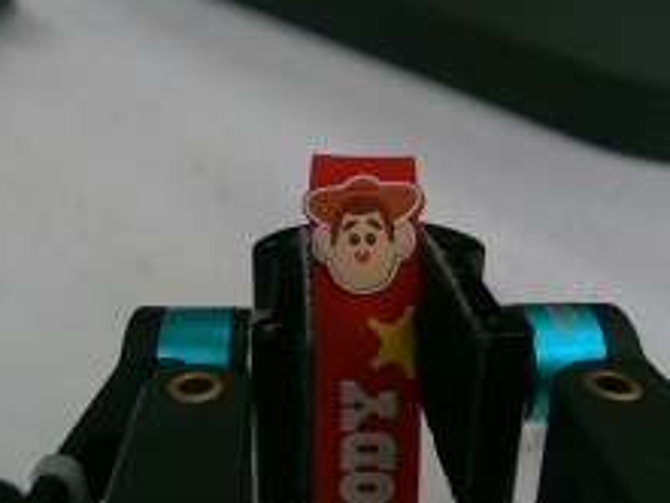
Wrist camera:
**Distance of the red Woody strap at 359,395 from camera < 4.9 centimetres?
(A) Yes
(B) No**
(B) No

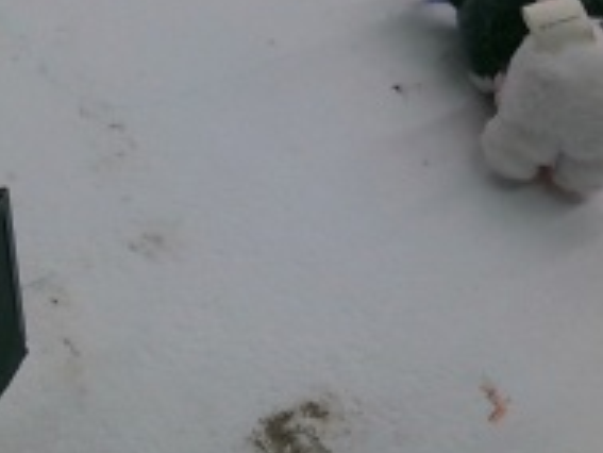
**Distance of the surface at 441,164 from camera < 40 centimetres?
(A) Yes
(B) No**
(A) Yes

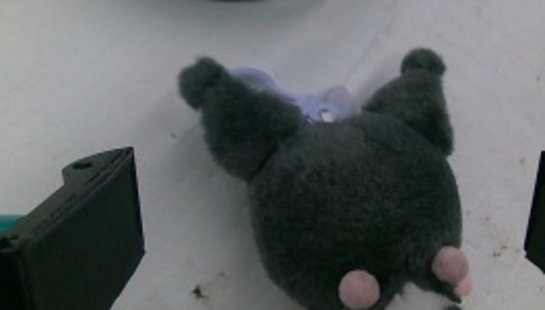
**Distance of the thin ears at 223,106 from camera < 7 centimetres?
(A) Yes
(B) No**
(B) No

